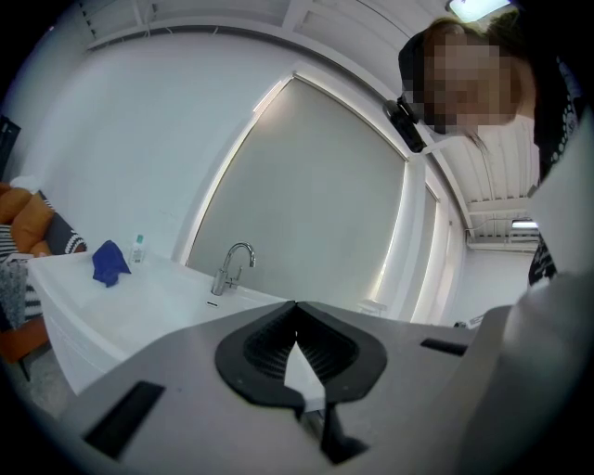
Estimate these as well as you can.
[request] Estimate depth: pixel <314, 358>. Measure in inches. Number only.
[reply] 3
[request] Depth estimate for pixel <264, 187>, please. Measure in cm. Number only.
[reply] 85
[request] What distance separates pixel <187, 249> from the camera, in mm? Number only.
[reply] 678
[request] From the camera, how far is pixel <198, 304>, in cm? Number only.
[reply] 44
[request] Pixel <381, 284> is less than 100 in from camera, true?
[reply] yes
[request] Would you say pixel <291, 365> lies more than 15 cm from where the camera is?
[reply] yes
